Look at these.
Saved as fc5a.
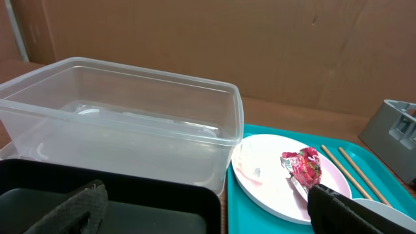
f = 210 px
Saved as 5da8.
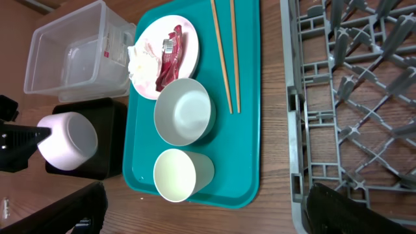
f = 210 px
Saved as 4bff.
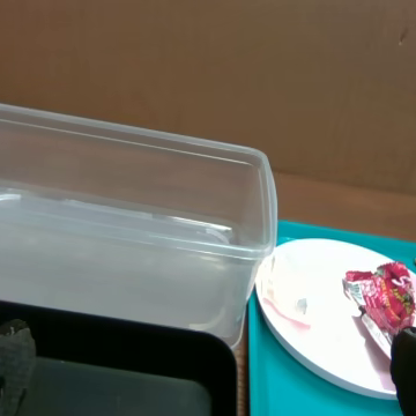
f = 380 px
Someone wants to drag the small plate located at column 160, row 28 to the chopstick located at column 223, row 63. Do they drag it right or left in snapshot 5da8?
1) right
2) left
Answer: 1
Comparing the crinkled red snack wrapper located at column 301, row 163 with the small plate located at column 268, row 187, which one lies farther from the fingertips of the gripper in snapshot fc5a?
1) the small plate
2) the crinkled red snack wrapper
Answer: 2
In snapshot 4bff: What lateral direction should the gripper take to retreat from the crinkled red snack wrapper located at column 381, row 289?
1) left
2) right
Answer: 1
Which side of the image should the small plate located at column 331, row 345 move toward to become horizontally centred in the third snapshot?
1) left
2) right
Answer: 1
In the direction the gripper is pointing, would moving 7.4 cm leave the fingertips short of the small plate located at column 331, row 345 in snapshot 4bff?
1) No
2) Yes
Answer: 2
